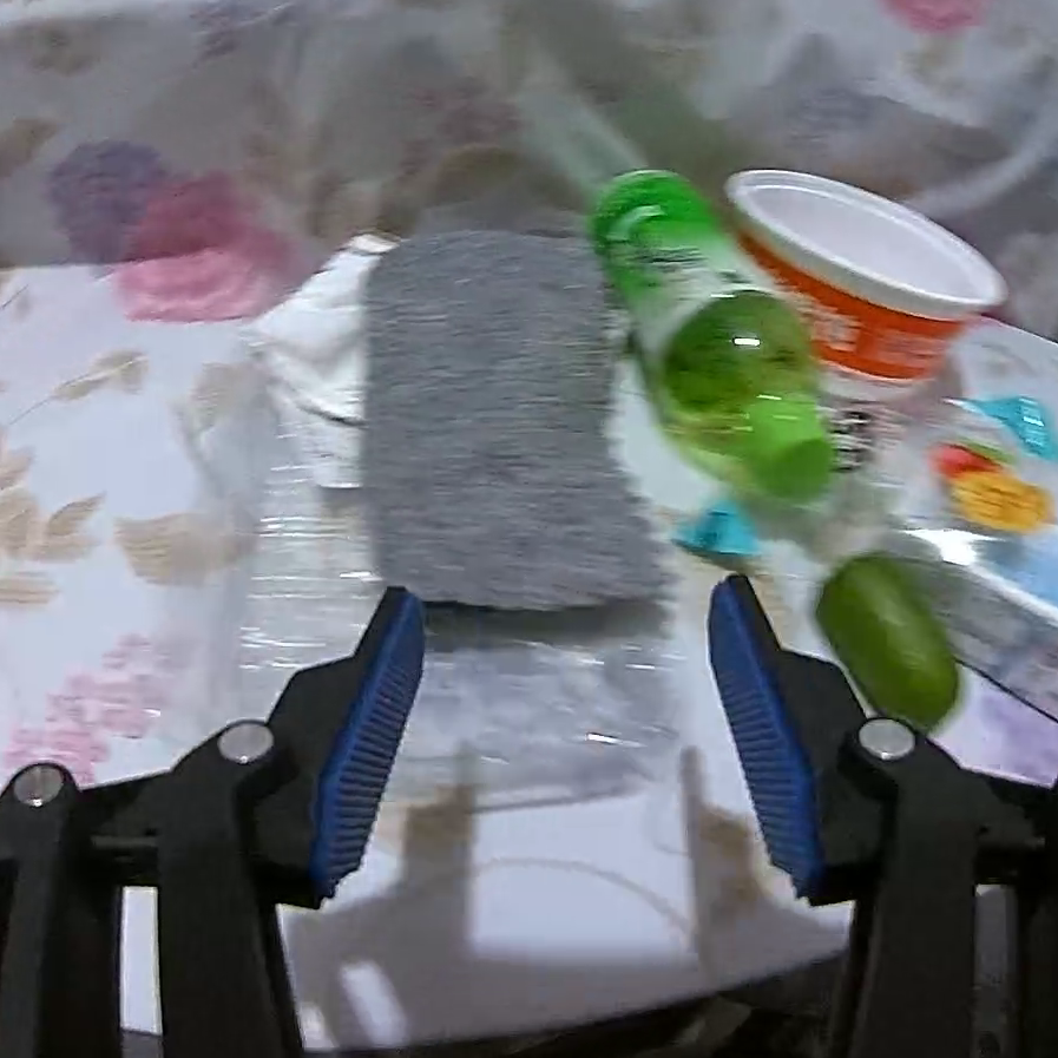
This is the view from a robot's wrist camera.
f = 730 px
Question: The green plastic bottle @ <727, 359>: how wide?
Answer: Approximately 6.1 cm

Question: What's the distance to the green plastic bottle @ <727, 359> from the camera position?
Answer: Approximately 25.8 cm

